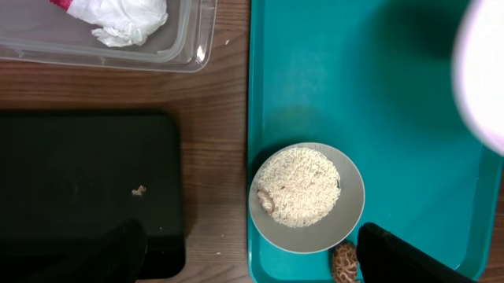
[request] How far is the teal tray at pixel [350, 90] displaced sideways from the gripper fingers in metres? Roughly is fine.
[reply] right: 0.11
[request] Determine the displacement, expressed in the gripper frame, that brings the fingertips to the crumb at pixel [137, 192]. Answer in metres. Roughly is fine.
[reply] left: 0.13, down: 0.11, forward: 0.17
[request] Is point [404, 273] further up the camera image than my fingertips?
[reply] no
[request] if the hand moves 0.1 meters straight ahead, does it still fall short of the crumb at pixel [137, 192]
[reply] yes
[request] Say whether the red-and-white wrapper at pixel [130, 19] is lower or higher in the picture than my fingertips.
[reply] higher
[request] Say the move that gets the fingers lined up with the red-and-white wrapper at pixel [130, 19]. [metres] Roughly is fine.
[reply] left: 0.11, up: 0.07
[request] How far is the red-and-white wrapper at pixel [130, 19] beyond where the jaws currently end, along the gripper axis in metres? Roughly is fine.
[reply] 0.19
